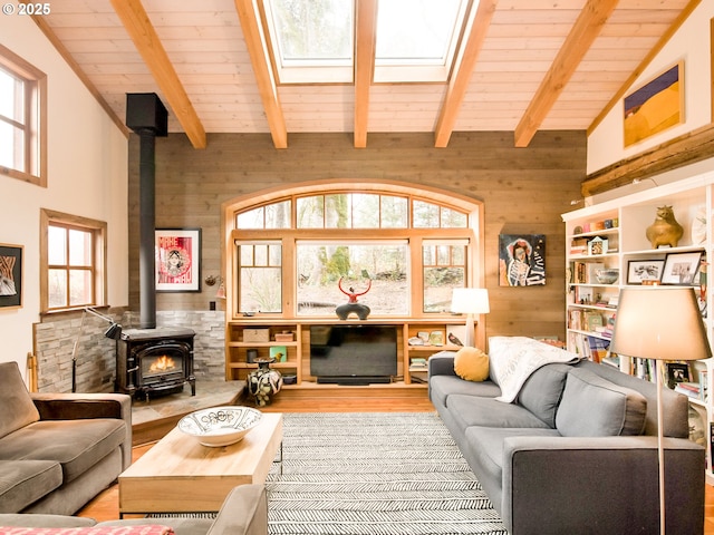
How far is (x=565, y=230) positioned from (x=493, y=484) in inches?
136

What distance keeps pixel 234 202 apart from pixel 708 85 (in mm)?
4451

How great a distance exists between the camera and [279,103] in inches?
168

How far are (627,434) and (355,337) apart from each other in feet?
10.3

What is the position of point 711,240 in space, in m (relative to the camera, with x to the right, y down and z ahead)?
(2.44, -0.19, 2.82)

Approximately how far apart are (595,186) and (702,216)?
1687mm

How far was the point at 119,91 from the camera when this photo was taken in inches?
167

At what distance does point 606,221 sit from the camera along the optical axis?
3.95 m

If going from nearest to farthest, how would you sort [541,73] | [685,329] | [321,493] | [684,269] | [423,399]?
[685,329]
[321,493]
[684,269]
[541,73]
[423,399]

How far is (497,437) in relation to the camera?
2.46m

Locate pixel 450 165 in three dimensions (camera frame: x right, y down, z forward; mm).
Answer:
(1096, -1201, 4812)

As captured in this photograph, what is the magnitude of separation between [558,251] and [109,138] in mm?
5205

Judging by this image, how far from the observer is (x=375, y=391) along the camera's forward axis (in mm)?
4836

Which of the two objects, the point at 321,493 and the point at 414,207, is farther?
the point at 414,207

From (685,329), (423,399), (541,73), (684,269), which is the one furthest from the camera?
(423,399)

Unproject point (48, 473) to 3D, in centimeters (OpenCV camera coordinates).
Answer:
(-161, 108, 214)

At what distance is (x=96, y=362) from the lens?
418 cm

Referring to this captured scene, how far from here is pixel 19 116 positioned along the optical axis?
3406 mm

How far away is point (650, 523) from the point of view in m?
1.96

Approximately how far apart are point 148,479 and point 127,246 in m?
3.43

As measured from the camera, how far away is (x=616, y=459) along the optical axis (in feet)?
6.45

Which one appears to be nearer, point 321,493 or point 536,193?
point 321,493
